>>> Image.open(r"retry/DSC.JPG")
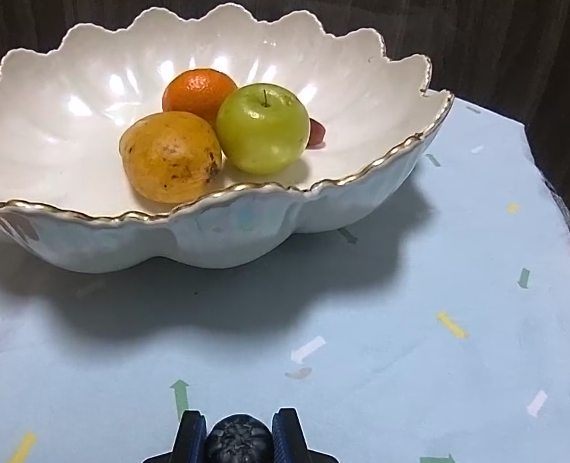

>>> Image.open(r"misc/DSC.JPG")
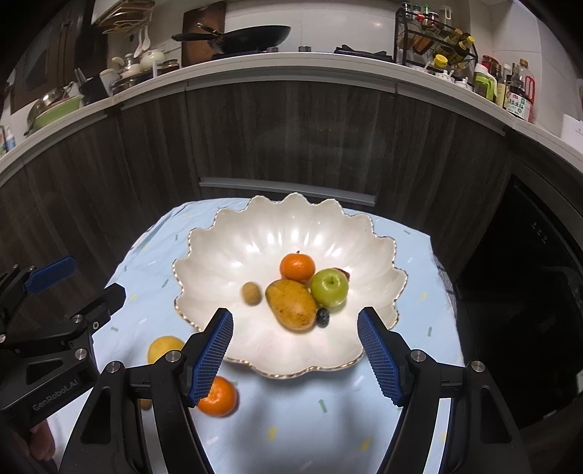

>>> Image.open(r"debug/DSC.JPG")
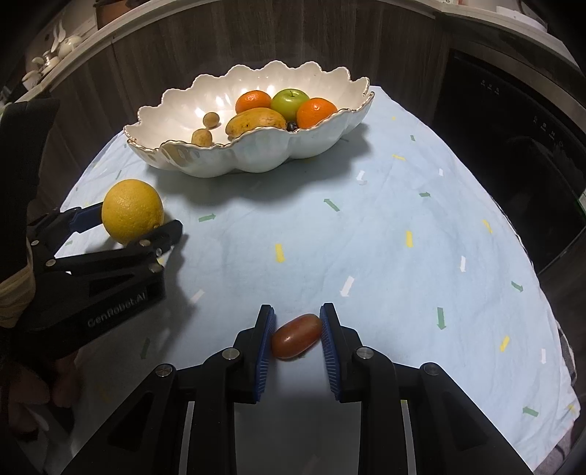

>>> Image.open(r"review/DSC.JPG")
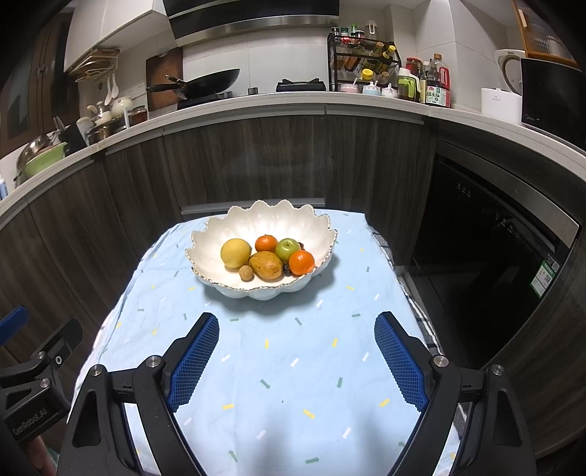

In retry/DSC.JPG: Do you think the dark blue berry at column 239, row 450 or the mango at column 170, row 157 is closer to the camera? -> the dark blue berry
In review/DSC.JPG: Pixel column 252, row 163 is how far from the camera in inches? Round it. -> about 29 in
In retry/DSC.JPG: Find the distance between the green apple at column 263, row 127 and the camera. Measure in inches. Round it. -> about 8 in
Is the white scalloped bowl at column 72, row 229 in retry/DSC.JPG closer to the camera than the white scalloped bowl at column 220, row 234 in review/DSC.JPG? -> yes
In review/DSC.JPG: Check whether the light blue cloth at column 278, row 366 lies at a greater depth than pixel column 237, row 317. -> no
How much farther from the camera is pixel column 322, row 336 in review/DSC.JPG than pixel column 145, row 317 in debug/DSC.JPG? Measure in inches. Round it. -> 7 in
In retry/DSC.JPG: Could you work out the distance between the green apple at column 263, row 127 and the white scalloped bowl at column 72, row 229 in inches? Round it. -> about 4 in
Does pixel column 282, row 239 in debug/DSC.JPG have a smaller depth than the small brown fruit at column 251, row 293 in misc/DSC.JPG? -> yes
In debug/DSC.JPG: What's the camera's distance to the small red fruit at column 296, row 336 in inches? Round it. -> about 4 in
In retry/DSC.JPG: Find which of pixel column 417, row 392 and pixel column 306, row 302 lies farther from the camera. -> pixel column 306, row 302
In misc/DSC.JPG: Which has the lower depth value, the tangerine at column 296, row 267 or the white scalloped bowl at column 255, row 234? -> the tangerine
